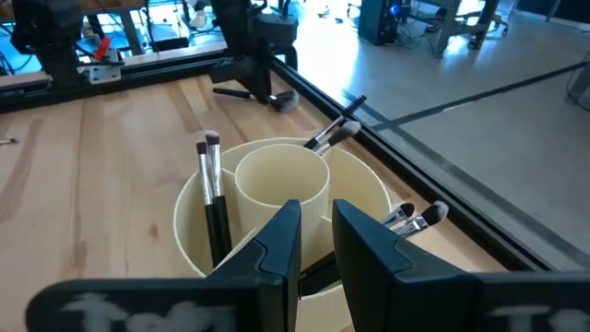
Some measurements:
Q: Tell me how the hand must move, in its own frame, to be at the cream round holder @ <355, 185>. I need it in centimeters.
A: 3.9 centimetres to the right, 4.7 centimetres down, 12.5 centimetres forward.
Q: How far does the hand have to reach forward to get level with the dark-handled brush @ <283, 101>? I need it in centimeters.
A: Roughly 39.2 centimetres.
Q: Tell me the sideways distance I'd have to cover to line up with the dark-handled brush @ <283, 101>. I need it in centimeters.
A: 2.8 centimetres to the left.
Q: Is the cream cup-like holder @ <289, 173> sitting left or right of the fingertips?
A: Left.
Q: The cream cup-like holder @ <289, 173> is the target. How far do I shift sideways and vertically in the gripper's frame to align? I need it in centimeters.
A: 1.4 centimetres to the left, 3.1 centimetres down.
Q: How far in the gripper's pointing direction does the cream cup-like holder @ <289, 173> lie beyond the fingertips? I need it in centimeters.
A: Roughly 11.3 centimetres.
